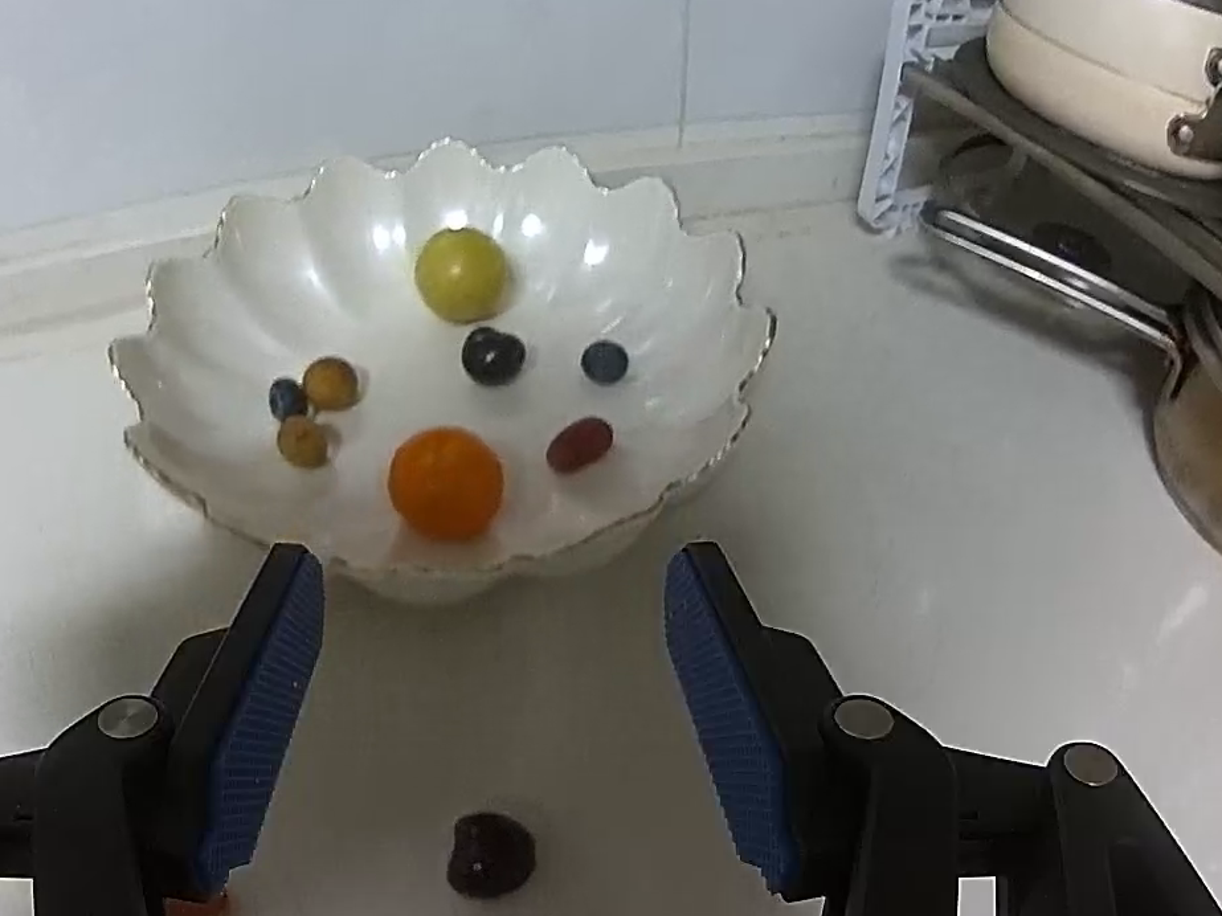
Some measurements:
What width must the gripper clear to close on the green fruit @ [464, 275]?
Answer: 5 cm.
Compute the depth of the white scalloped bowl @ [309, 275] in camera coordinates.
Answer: 44 cm.
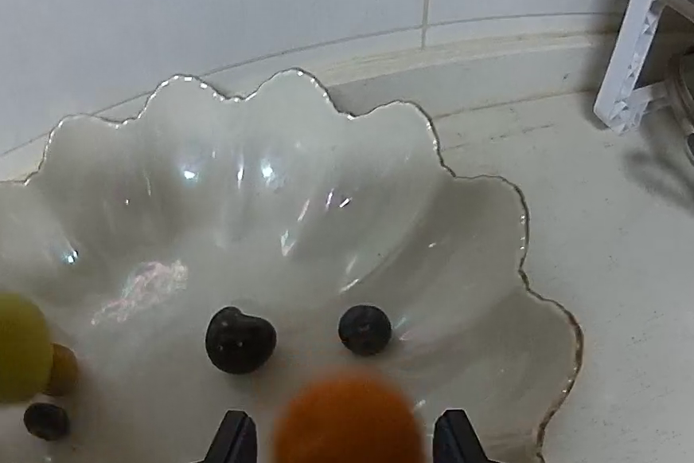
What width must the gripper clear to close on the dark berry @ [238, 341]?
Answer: 3 cm.
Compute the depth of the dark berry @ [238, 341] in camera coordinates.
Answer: 20 cm.
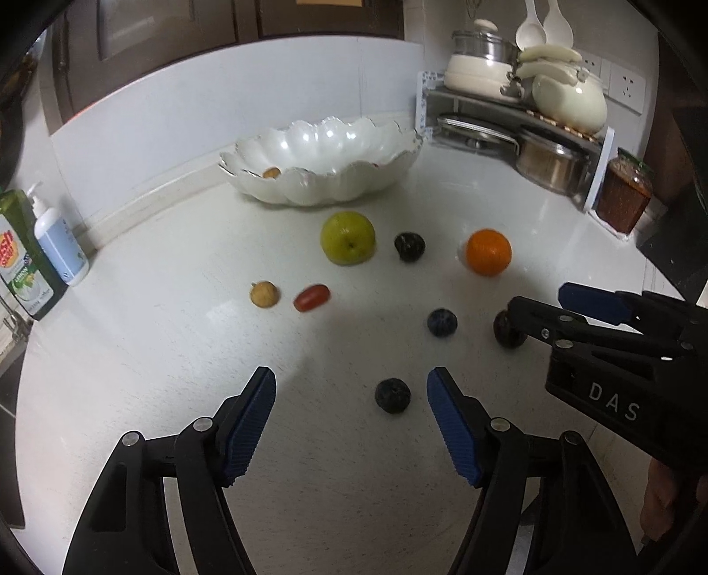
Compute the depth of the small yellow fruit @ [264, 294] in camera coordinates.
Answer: 21 cm.
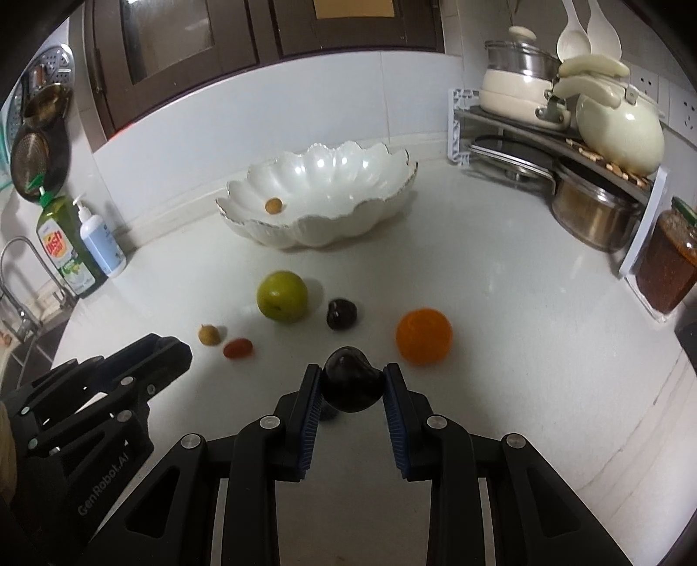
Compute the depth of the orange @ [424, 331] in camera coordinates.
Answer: 19 cm.
